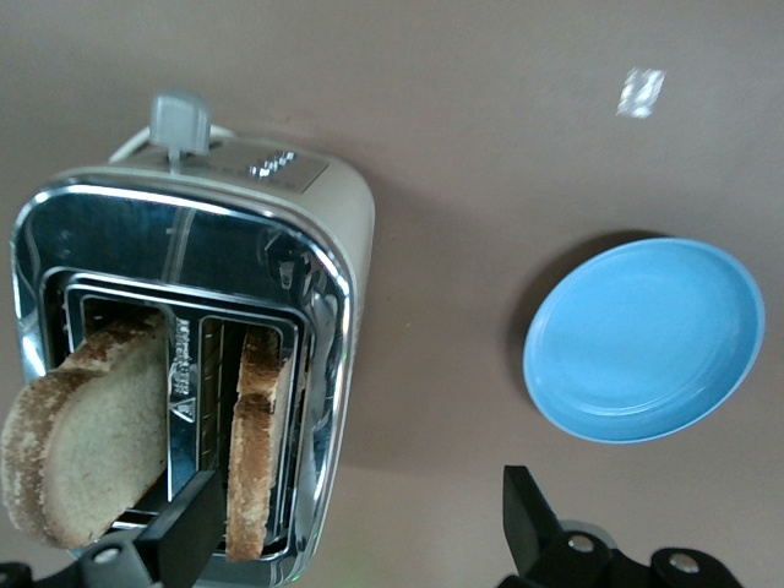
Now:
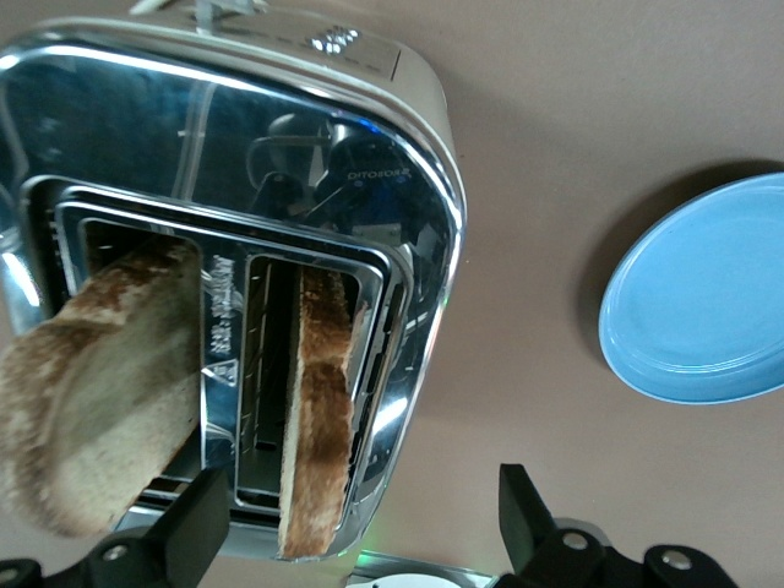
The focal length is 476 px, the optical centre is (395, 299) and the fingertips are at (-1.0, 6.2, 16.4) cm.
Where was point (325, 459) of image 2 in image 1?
[252, 461]
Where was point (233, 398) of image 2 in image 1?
[192, 432]
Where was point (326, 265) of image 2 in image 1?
[256, 321]
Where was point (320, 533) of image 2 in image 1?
[252, 527]
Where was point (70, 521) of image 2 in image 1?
[58, 529]
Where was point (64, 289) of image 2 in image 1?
[66, 350]
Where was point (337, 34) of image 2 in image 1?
[274, 159]
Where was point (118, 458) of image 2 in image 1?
[99, 483]
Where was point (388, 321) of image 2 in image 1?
[307, 364]
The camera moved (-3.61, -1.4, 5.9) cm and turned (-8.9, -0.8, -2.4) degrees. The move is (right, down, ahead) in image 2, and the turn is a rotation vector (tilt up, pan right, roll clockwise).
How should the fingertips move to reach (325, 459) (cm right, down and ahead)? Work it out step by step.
Same point in image 1: (252, 461)
Lens distortion: small
Corrected for the turn = (252, 461) rotated by (8.9, 0.8, 2.4) degrees = (260, 376)
Disparity in y = 376 - 459 = -83 px
Pixels from centre = 376 - 299 = 77 px
Depth = (focal length * move down - pixels from centre * move ahead) / disparity = (476 * (-1.4) - 77 * 5.9) / (-83) = (-666.4 - 454.3) / (-83) = -1120.7 / (-83) = 13.5 cm
Right of the camera = (x - centre x) * depth / focal length = (325 - 395) * 13.5 / 476 = -2.0 cm
Down from the camera = (y - centre y) * depth / focal length = (459 - 299) * 13.5 / 476 = 4.5 cm
Offset = (right, down, depth) - fingertips = (-2.0, 4.5, 13.5) - (-1.0, 6.2, 16.4) = (-1.0, -1.7, -2.9) cm
Between the fingers? no
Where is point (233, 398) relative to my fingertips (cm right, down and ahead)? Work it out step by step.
Same point in image 1: (192, 432)
Lens distortion: small
Corrected for the turn = (192, 432) rotated by (8.9, 0.8, 2.4) degrees = (202, 346)
Disparity in y = 346 - 398 = -52 px
Pixels from centre = 346 - 299 = 47 px
Depth = (focal length * move down - pixels from centre * move ahead) / disparity = (476 * (-1.4) - 47 * 5.9) / (-52) = (-666.4 - 277.3) / (-52) = -943.7 / (-52) = 18.1 cm
Right of the camera = (x - centre x) * depth / focal length = (233 - 395) * 18.1 / 476 = -6.2 cm
Down from the camera = (y - centre y) * depth / focal length = (398 - 299) * 18.1 / 476 = 3.8 cm
Offset = (right, down, depth) - fingertips = (-6.2, 3.8, 18.1) - (-1.0, 6.2, 16.4) = (-5.2, -2.4, 1.7) cm
Between the fingers? no
